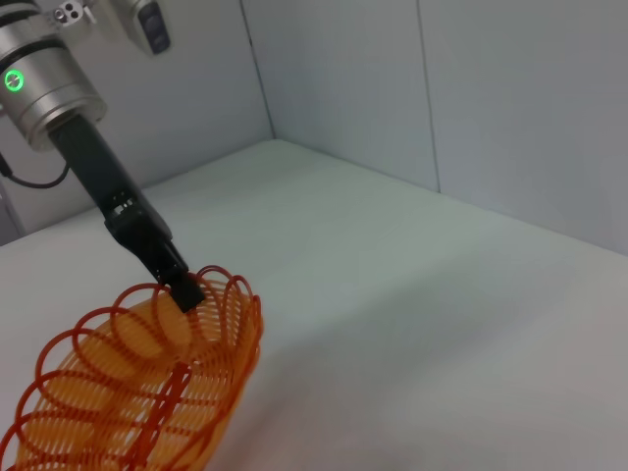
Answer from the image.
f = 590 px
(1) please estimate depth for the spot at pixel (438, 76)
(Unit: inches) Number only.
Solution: 22.6
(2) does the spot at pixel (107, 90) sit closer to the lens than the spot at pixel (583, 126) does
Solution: No.
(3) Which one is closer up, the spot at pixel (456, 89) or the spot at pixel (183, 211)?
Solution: spot at pixel (456, 89)
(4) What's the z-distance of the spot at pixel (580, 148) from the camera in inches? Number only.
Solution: 18.6
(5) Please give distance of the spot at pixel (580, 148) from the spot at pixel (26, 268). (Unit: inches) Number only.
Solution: 24.5
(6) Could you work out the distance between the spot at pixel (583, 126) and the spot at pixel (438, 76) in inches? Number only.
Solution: 6.3
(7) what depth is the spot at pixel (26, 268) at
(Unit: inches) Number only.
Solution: 28.5
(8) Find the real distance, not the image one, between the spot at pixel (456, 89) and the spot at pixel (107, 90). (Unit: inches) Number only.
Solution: 19.8
